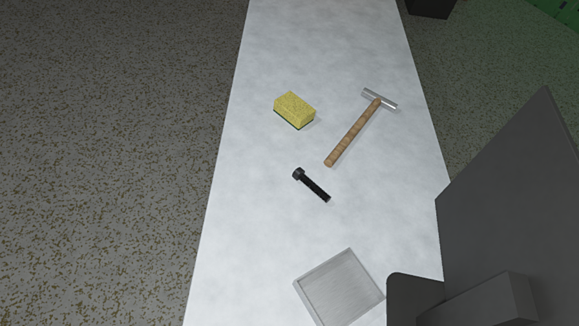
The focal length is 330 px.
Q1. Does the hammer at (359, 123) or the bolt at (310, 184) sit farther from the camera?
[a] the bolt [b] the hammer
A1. [b]

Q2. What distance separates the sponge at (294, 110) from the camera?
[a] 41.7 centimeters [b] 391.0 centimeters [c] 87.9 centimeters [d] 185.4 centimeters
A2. [c]

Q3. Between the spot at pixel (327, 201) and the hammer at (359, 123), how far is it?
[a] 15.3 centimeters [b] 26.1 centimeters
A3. [b]

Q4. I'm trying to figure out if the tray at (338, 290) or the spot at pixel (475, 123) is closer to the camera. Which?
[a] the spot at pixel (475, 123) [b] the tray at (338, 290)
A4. [b]

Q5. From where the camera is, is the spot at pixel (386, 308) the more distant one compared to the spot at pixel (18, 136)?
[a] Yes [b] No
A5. [b]

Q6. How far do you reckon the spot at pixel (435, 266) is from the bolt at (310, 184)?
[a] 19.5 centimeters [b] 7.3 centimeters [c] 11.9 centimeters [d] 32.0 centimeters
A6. [d]

